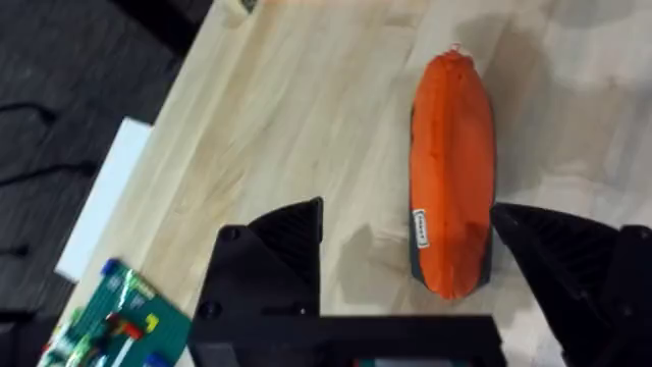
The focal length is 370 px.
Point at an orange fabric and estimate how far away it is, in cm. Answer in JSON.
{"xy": [451, 154], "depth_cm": 32.5}
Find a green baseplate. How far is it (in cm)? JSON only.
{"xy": [125, 296], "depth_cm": 48.9}
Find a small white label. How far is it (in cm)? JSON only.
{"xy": [418, 213], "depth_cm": 34.8}
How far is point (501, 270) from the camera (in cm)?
37.6
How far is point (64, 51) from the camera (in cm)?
186.7
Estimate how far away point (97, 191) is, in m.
0.848
